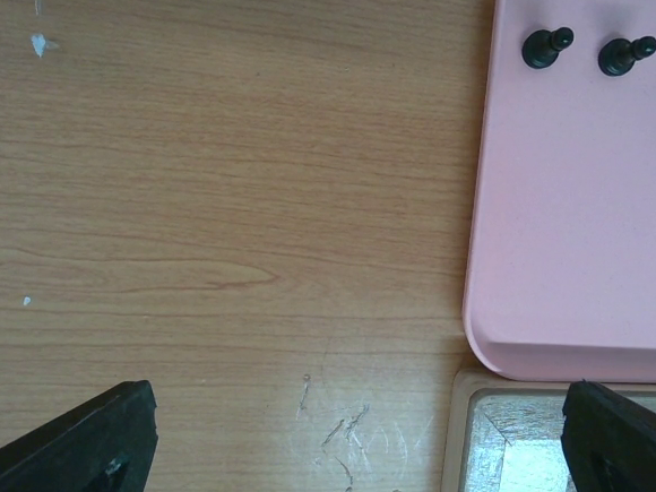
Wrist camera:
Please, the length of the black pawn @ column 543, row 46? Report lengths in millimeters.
20
